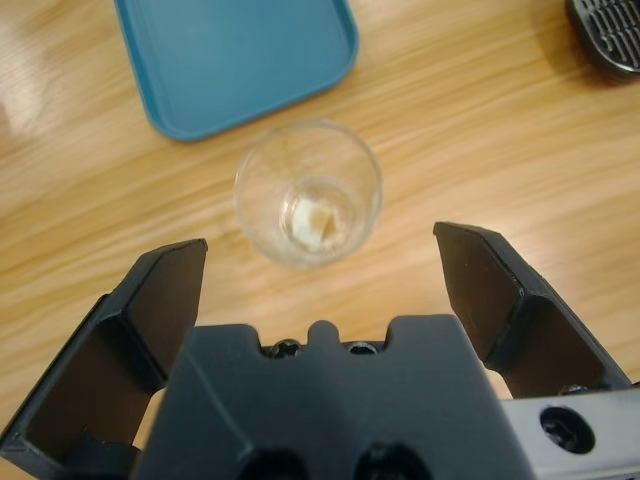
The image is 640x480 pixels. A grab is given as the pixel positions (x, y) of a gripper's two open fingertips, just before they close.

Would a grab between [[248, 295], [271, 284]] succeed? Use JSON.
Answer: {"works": false, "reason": "misses"}

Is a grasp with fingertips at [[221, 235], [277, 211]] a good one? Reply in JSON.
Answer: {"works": true}

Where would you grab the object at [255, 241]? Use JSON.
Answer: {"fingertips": [[231, 231], [263, 213]]}

